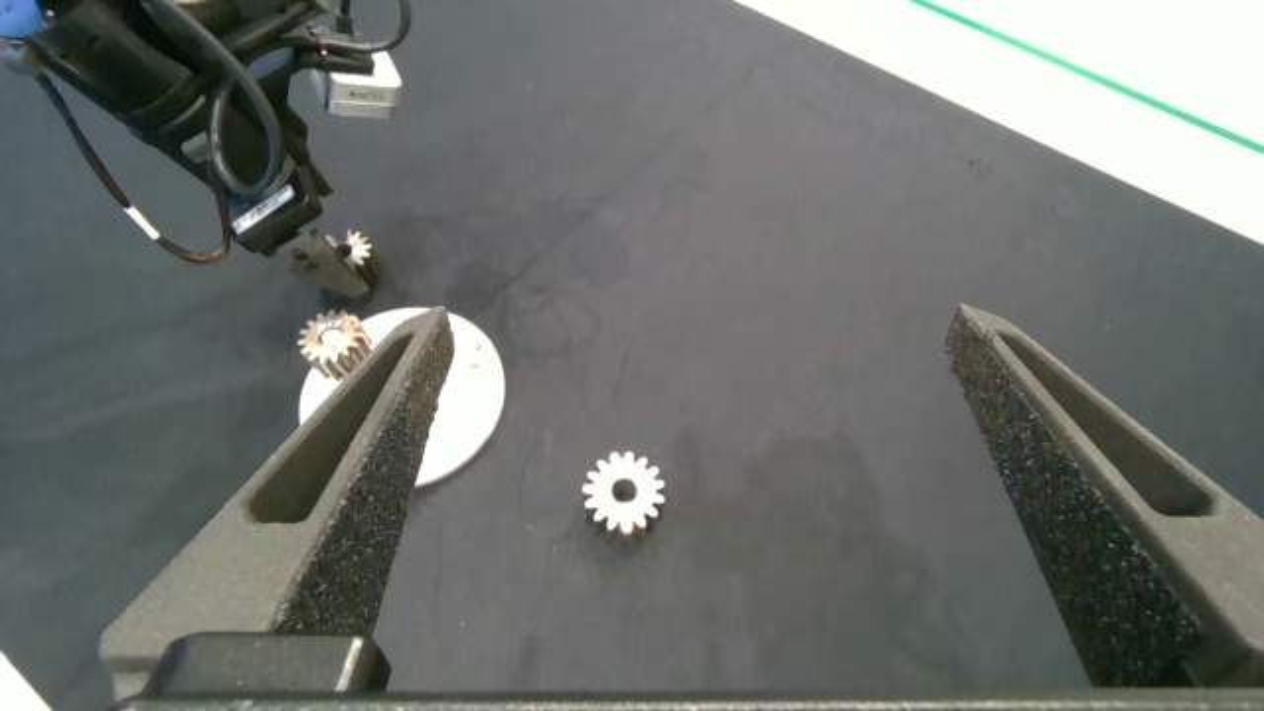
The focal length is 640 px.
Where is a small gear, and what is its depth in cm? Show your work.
Pixel: (625, 484)
Endpoints: (596, 472), (656, 517)
Size in the image = sqrt((656 - 596)^2 + (517 - 472)^2) = 75 px
Real size ≈ 4.8 cm
Distance from the camera = focal length * real size / size in the image = 640 * 4.8 / 75 = 41.0 cm
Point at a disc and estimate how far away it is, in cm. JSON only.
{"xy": [471, 395], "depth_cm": 44.4}
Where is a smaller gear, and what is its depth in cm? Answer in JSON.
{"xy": [352, 247], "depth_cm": 48.1}
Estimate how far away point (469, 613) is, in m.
0.382
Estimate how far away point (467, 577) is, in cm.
39.2
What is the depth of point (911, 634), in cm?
38.5
